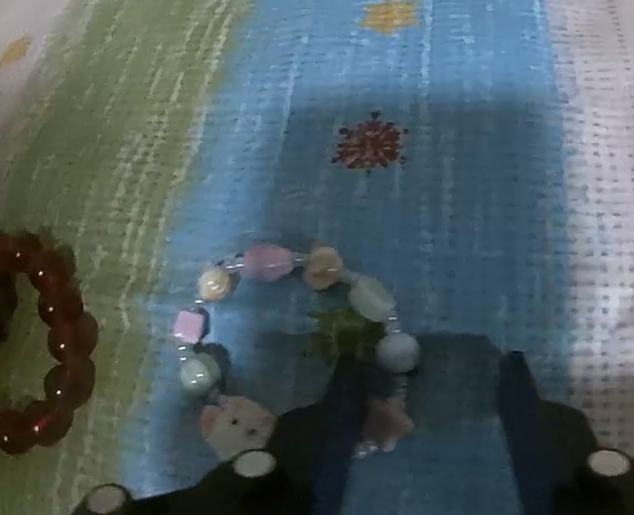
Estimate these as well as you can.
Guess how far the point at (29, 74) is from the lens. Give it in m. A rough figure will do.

0.20 meters or so.

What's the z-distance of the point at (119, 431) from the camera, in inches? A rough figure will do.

Its depth is about 5 inches.

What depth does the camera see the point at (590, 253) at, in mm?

120 millimeters or so.

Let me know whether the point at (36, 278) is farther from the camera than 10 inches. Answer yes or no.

No.

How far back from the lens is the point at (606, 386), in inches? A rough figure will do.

It's 4 inches away.

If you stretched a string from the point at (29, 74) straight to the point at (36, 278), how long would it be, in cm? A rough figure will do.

Just about 12 centimeters.

